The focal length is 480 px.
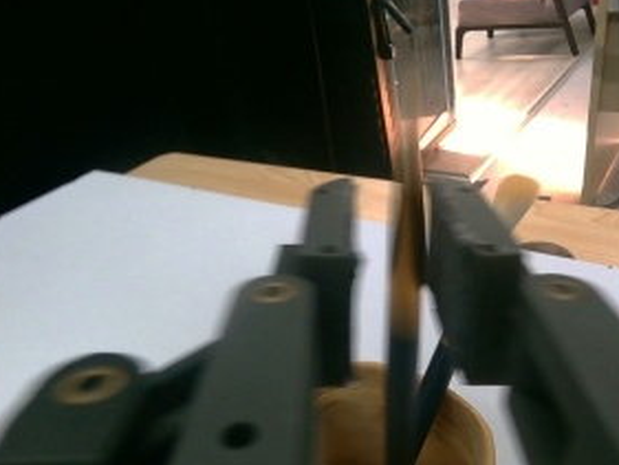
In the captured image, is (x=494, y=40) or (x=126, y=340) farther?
(x=494, y=40)

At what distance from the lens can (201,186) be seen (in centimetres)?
57.2

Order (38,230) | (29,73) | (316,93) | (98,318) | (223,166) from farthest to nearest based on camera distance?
(316,93) > (29,73) > (223,166) > (38,230) > (98,318)

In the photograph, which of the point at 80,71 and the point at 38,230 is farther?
the point at 80,71

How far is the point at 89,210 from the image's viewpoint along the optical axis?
54.4cm

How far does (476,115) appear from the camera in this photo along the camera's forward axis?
89.62 inches

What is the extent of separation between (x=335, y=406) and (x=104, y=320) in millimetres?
244

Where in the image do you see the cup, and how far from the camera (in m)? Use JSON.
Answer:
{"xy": [457, 444], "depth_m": 0.147}

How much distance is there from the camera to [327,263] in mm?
86

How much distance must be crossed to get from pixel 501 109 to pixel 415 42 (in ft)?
2.737

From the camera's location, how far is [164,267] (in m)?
0.403

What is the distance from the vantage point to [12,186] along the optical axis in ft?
3.705

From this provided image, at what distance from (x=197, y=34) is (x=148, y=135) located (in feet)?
1.112

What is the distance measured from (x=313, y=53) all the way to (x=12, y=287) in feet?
3.611

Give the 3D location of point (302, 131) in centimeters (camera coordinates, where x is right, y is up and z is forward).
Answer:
(-1.6, 31.9, 152.4)

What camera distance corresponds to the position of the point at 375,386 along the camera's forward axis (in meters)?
0.165

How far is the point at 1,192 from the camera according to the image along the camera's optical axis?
111.3 cm

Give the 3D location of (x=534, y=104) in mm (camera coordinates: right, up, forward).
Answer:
(1103, 628, 2239)
